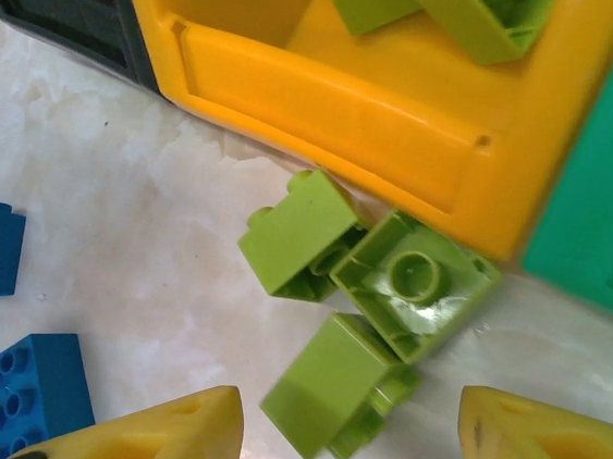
the lime green plastic brick at pixel (332, 401) grasp width: 3.3 cm
the glossy orange-yellow open-top plastic bin z-depth: 8.6 cm
the lime green plastic brick at pixel (332, 401) → the glossy orange-yellow open-top plastic bin at pixel (458, 140) length: 6.6 cm
the lime green plastic brick at pixel (332, 401) distance from viewpoint: 10.2 cm
